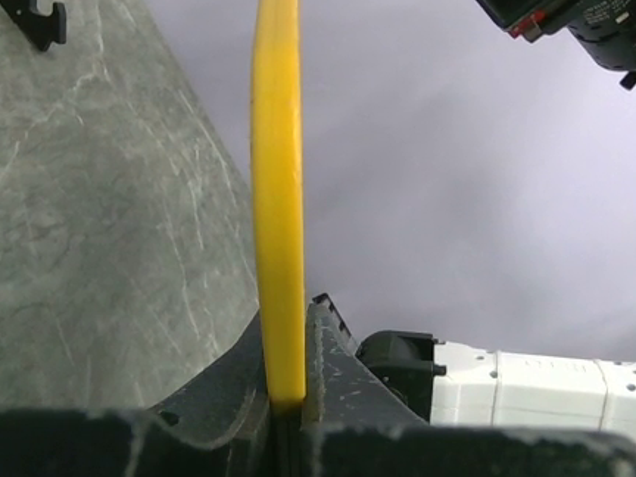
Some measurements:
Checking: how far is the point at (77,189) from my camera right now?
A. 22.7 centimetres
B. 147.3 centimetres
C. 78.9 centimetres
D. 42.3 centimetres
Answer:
D
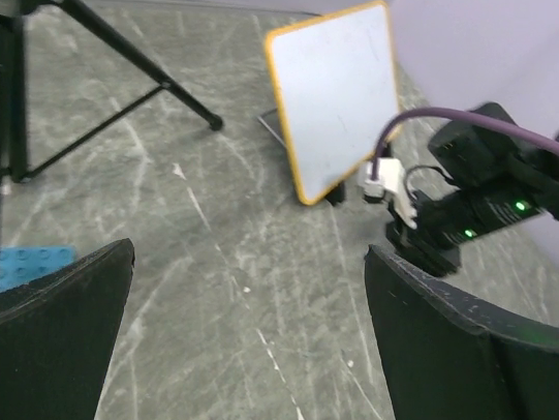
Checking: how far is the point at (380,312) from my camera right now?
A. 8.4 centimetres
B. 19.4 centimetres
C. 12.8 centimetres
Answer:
C
